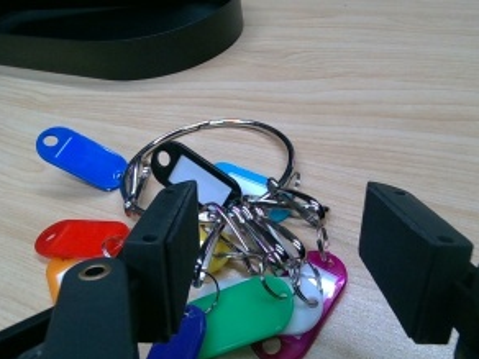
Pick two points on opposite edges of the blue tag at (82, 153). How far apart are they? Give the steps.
Actual span ≈ 1.9 cm
Edge pixels: (72, 173), (90, 139)
Span in the image = sqrt((90 - 72)^2 + (173 - 139)^2) = 38 px
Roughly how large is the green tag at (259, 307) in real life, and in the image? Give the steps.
Actual span ≈ 3.0 cm
Edge pixels: (208, 326), (293, 295)
Span in the image = sqrt((293 - 208)^2 + (326 - 295)^2) = 90 px
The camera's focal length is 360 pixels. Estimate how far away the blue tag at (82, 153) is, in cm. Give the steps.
Distance = focal length * actual span / span in the image = 360 * 1.9 / 38 = 18.0 cm
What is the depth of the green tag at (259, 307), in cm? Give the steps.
Distance = focal length * actual span / span in the image = 360 * 3.0 / 90 = 12.0 cm
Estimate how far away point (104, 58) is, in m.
0.250
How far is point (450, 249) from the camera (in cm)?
7.1
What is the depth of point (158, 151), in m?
0.162
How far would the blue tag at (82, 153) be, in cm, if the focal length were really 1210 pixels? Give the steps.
Distance = focal length * actual span / span in the image = 1210 * 1.9 / 38 = 60.5 cm
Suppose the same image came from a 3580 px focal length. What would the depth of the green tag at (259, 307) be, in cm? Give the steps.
Distance = focal length * actual span / span in the image = 3580 * 3.0 / 90 = 119.3 cm
